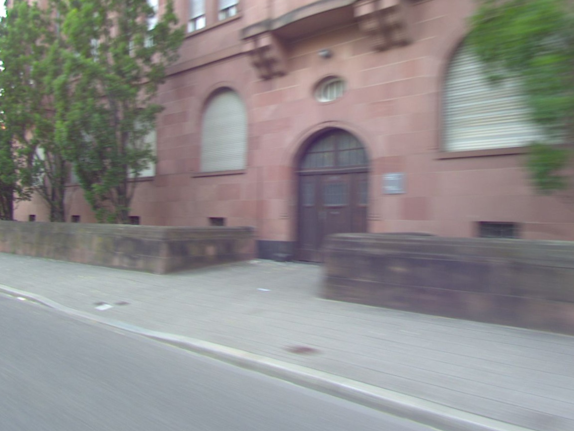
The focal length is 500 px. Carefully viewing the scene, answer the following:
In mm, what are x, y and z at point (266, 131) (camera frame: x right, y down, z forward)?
(-534, -2147, 13068)

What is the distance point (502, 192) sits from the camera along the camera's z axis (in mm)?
8882

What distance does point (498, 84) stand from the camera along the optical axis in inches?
295

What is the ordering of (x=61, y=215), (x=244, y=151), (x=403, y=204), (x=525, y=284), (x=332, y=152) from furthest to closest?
(x=61, y=215) → (x=244, y=151) → (x=332, y=152) → (x=403, y=204) → (x=525, y=284)

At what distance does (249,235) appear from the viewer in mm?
12921

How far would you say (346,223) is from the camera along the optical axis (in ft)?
38.3

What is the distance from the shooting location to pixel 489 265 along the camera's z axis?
20.2 feet

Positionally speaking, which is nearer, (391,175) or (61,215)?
(391,175)

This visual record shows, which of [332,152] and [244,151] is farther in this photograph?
[244,151]

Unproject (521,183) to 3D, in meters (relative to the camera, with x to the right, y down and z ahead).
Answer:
(4.14, -0.54, 8.67)

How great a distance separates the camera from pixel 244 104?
14.1m

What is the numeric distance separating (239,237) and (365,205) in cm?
337

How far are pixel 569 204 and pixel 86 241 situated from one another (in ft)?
37.4

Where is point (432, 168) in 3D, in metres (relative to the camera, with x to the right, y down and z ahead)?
(2.90, -0.91, 9.82)

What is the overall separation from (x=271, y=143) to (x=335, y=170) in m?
2.01

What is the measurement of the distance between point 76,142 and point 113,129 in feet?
3.50

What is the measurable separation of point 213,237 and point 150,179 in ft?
18.6

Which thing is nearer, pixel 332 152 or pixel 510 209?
pixel 510 209

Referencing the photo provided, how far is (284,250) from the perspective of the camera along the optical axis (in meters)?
12.4

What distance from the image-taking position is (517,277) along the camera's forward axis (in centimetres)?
592

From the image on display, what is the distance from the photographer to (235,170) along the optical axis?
543 inches

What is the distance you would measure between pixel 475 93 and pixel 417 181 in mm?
1994

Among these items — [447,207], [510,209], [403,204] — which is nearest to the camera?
[510,209]
